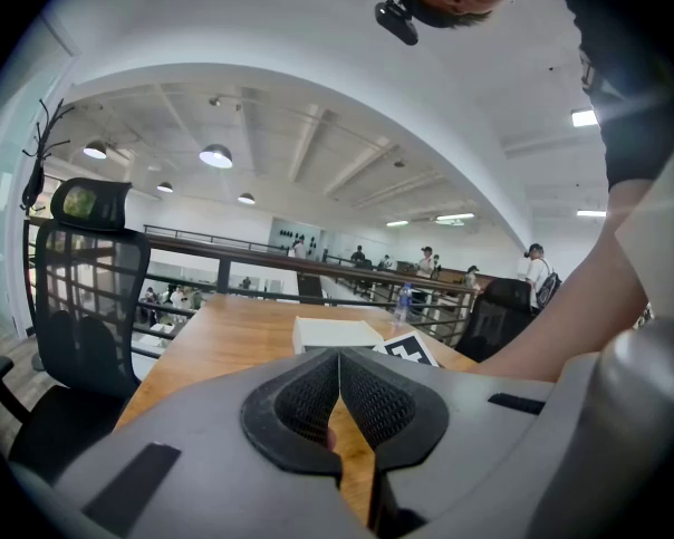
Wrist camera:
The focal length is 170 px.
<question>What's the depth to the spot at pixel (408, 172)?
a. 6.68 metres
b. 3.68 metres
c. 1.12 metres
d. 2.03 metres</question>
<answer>b. 3.68 metres</answer>
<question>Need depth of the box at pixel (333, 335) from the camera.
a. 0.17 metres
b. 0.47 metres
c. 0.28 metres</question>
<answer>b. 0.47 metres</answer>
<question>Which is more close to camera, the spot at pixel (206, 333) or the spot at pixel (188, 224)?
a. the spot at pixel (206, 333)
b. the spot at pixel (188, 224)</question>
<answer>a. the spot at pixel (206, 333)</answer>
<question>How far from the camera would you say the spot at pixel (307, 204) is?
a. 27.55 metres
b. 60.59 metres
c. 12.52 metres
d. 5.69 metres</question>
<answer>d. 5.69 metres</answer>
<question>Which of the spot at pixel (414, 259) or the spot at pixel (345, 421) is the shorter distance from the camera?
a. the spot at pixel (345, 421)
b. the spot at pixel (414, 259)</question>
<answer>a. the spot at pixel (345, 421)</answer>
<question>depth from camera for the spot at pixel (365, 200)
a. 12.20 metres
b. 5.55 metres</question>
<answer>b. 5.55 metres</answer>
